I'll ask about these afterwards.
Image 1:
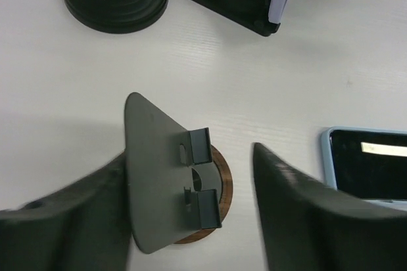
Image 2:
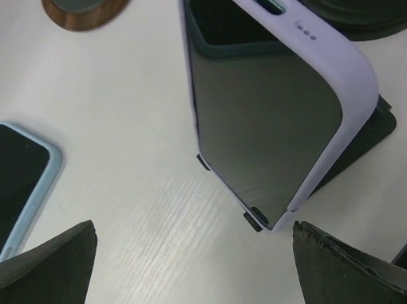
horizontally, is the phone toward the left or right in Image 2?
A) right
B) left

B)

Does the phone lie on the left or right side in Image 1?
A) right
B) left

A)

